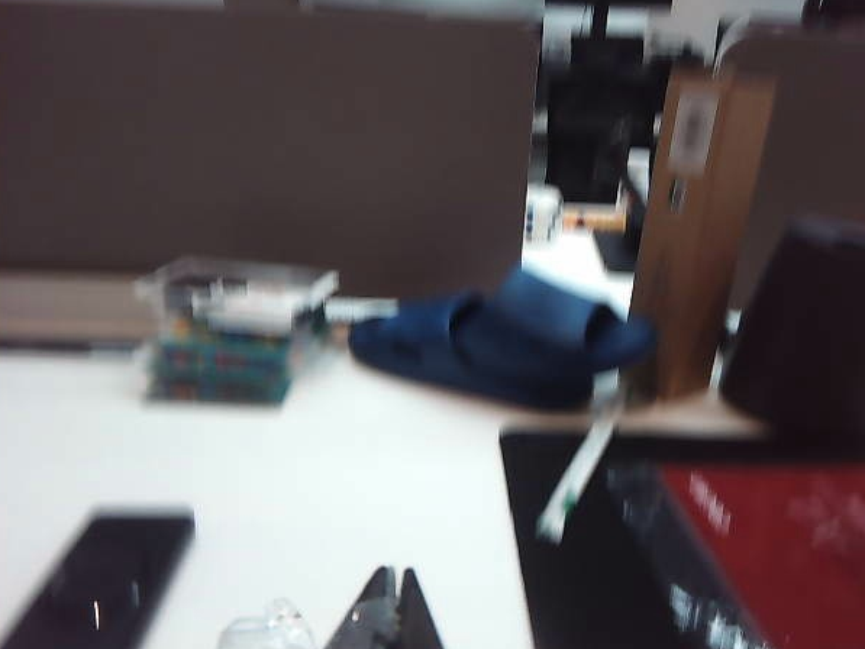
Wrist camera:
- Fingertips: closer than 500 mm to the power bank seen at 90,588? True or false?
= True.
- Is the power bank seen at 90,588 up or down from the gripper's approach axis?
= Down.
